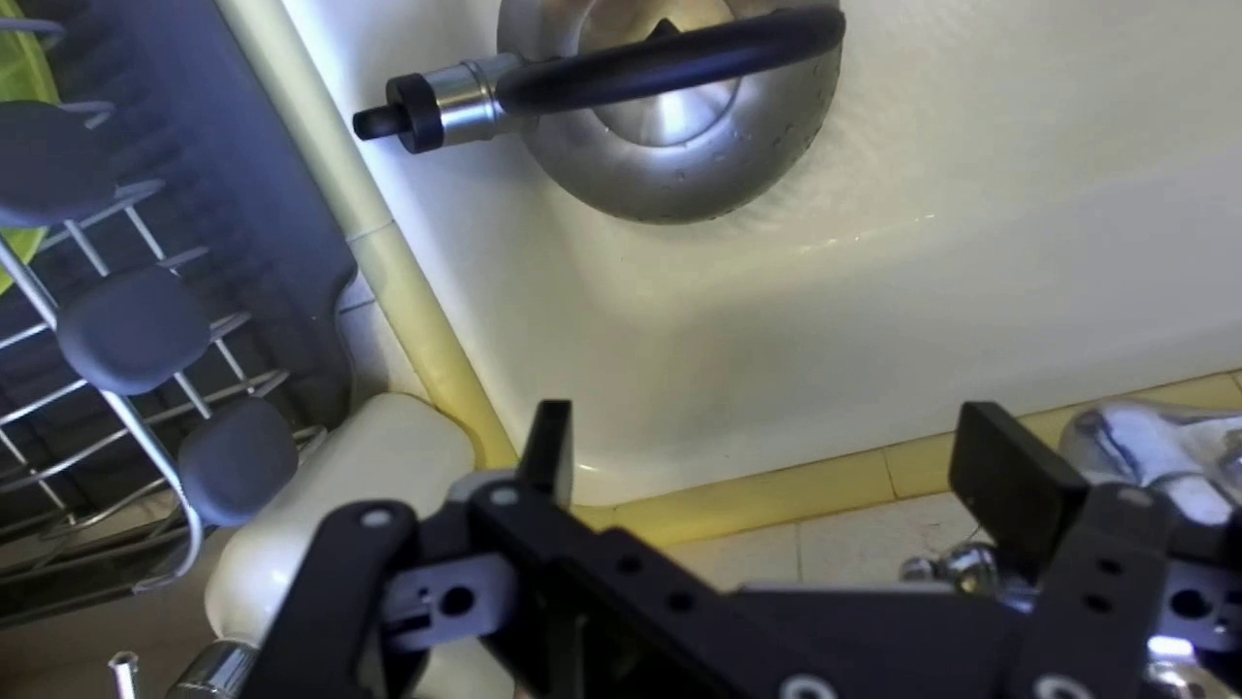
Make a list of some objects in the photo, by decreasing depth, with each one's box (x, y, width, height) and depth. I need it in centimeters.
- white sink: [286, 0, 956, 505]; 44.8 cm
- white plastic bottle: [205, 394, 309, 305]; 34.1 cm
- stainless steel kettle: [353, 0, 492, 223]; 32.9 cm
- gray dish rack: [0, 0, 356, 627]; 31.1 cm
- green plate: [0, 0, 60, 293]; 26.9 cm

